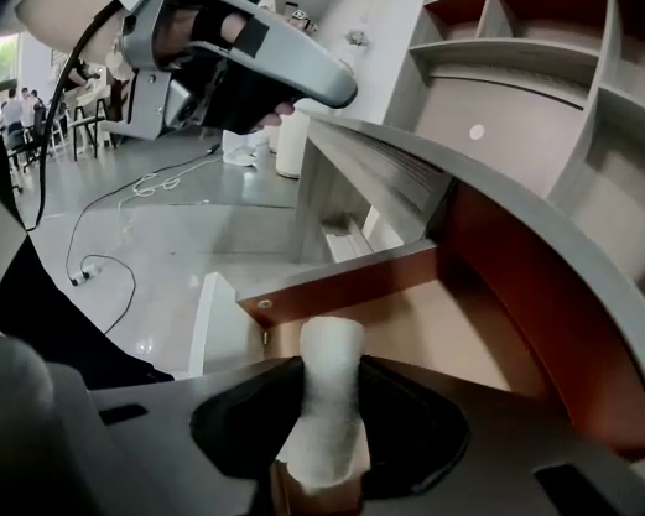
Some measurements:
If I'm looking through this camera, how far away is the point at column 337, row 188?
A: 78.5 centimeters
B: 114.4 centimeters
A

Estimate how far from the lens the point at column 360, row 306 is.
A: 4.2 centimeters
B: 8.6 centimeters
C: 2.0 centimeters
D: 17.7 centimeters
D

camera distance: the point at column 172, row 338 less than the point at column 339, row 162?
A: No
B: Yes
A

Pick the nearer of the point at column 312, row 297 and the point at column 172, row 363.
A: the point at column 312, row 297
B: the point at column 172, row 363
A

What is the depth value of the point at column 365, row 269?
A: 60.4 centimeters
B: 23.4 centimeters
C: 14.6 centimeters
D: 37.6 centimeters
C

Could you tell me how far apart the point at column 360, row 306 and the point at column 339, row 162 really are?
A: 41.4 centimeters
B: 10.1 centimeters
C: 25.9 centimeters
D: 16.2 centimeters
C

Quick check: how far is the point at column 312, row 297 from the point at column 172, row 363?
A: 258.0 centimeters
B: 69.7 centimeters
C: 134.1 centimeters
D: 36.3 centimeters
B

